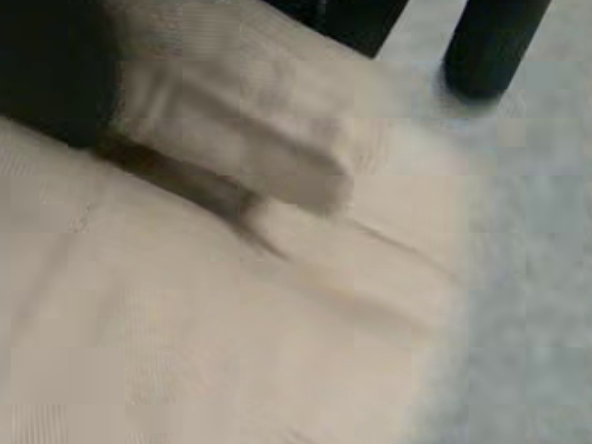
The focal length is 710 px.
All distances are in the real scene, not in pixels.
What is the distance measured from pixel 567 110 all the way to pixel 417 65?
0.173 m

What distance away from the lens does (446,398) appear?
24.63 inches

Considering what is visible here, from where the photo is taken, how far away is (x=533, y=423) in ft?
1.944

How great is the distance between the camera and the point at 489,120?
741mm

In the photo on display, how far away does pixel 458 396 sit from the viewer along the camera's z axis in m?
0.622

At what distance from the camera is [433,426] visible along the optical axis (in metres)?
0.618

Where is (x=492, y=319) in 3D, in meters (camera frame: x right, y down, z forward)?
(0.170, 0.083, 0.643)

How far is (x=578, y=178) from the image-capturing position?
0.678 meters

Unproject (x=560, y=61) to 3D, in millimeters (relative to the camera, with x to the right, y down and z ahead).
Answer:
(276, -168, 746)

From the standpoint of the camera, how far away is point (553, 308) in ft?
2.066

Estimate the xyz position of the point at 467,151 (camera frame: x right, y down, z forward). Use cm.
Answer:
(17.4, -7.3, 73.3)

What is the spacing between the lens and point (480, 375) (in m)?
0.624

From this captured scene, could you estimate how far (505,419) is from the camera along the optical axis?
0.601 meters
